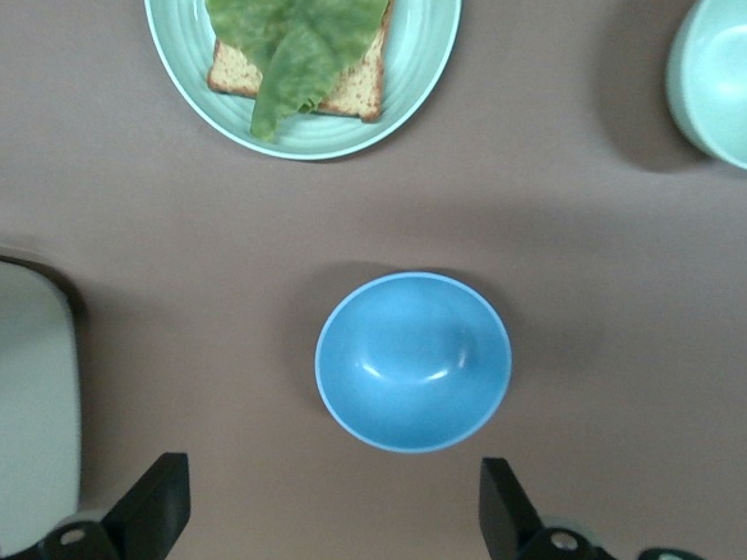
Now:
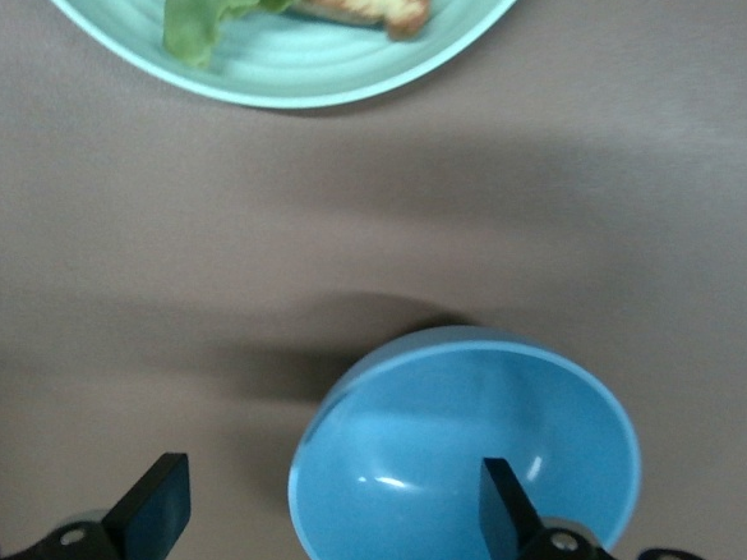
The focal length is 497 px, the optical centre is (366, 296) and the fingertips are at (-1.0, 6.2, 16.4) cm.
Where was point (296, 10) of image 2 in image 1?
[315, 111]
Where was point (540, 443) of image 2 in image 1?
[462, 348]
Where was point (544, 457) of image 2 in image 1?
[465, 356]
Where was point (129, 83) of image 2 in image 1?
[228, 150]
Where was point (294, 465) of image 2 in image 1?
[318, 346]
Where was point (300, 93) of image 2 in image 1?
[317, 152]
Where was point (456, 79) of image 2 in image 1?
[402, 139]
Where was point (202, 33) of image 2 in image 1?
[270, 126]
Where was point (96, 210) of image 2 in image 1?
[206, 218]
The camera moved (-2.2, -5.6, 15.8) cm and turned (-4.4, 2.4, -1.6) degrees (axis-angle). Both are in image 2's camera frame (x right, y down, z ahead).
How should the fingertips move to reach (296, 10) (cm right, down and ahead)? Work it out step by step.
In image 1: (315, 111)
Lens distortion: small
With the camera's turn undone = (315, 111) rotated by (4.4, -2.4, 1.6) degrees = (298, 63)
Disparity in y = 63 − 10 = 53 px
Pixels from centre = 63 − 296 = -233 px
Depth = (focal length × move down − pixels from centre × move ahead) ÷ disparity = (497 × (-5.6) − (-233) × 15.8) ÷ 53 = (-2783.2 − (-3681.4)) ÷ 53 = 898.2 ÷ 53 = 16.9 cm
Right of the camera = (x − centre x) × depth ÷ focal length = (296 − 366) × 16.9 ÷ 497 = -2.4 cm
Down from the camera = (y − centre y) × depth ÷ focal length = (10 − 296) × 16.9 ÷ 497 = -9.7 cm
From the fingertips = (right, down, depth) − fingertips = (-2.4, -9.7, 16.9) − (-1.0, 6.2, 16.4) = (-1.4, -15.9, 0.5) cm
Between the fingers? no
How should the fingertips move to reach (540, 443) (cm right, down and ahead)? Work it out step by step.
In image 1: (462, 348)
Lens distortion: small
With the camera's turn undone = (462, 348) rotated by (4.4, -2.4, 1.6) degrees = (439, 312)
Disparity in y = 312 − 443 = -131 px
Pixels from centre = 312 − 296 = 16 px
Depth = (focal length × move down − pixels from centre × move ahead) ÷ disparity = (497 × (-5.6) − 16 × 15.8) ÷ (-131) = (-2783.2 − 252.8) ÷ (-131) = -3036 ÷ (-131) = 23.2 cm
Right of the camera = (x − centre x) × depth ÷ focal length = (540 − 366) × 23.2 ÷ 497 = 8.1 cm
Down from the camera = (y − centre y) × depth ÷ focal length = (443 − 296) × 23.2 ÷ 497 = 6.9 cm
From the fingertips = (right, down, depth) − fingertips = (8.1, 6.9, 23.2) − (-1.0, 6.2, 16.4) = (9.1, 0.7, 6.8) cm
Between the fingers? no
